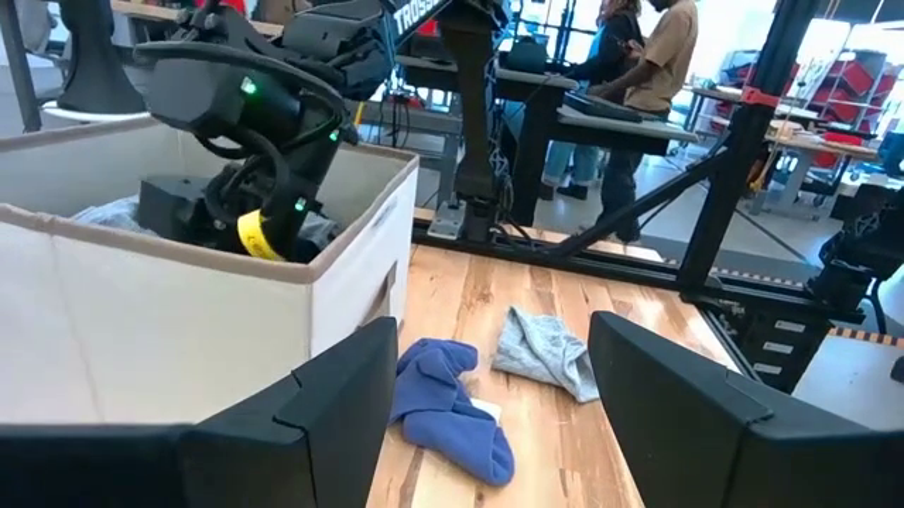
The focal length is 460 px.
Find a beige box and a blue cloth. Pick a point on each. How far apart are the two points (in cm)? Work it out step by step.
Beige box: at (156, 325), depth: about 27.5 cm
Blue cloth: at (447, 425), depth: about 41.1 cm
Offset across the image: about 20.5 cm
Depth offset = 41.1 - 27.5 = 13.6 cm
Distance = sqrt(offset across the image^2 + depth offset^2) = sqrt(20.5^2 + 13.6^2) = 24.6 cm
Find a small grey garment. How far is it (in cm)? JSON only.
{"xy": [541, 353], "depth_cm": 51.4}
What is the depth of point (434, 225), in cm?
86.5
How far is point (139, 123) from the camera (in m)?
0.471
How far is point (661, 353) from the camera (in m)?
0.082
